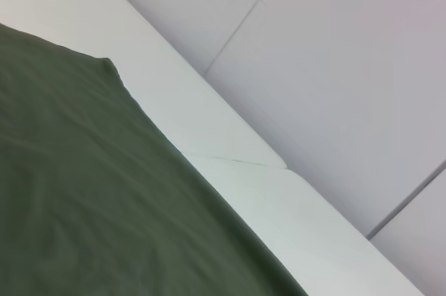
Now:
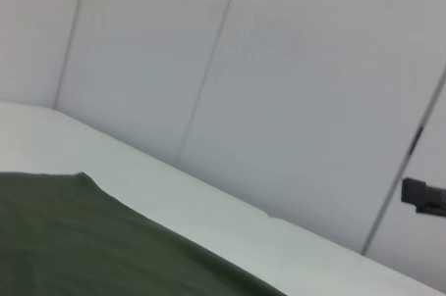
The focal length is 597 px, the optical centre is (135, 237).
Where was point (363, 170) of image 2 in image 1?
[405, 152]
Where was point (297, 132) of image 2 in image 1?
[350, 86]
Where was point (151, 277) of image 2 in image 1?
[162, 225]
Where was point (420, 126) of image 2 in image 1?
out of view
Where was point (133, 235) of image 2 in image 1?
[150, 160]
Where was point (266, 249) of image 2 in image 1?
[281, 212]
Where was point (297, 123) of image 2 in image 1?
[354, 77]
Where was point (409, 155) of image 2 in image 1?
out of view
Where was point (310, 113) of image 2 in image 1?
[373, 70]
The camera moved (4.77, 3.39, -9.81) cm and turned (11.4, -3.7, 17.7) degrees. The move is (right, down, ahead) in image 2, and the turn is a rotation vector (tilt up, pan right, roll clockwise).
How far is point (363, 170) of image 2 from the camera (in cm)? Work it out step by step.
Match in image 1: (405, 152)
Lens distortion: small
Without the rotation = (405, 152) rotated by (-11.4, 3.7, -17.7) degrees = (425, 184)
Shift in x = 425 − 363 = 62 px
Pixels from centre = 425 − 135 = 290 px
Depth = (focal length × move right − pixels from centre × move ahead) ÷ shift = (597 × 4.77 − 290 × (-9.81)) ÷ 62 = (2847.69 − (-2844.9)) ÷ 62 = 5692.59 ÷ 62 = 91.8 cm
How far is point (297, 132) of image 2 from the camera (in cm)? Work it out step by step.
Match in image 1: (350, 86)
Lens distortion: small
Without the rotation = (350, 86) rotated by (-11.4, 3.7, -17.7) degrees = (347, 142)
Shift in x = 347 − 297 = 50 px
Pixels from centre = 347 − 135 = 212 px
Depth = (focal length × move right − pixels from centre × move ahead) ÷ shift = (597 × 4.77 − 212 × (-9.81)) ÷ 50 = (2847.69 − (-2079.72)) ÷ 50 = 4927.41 ÷ 50 = 98.5 cm
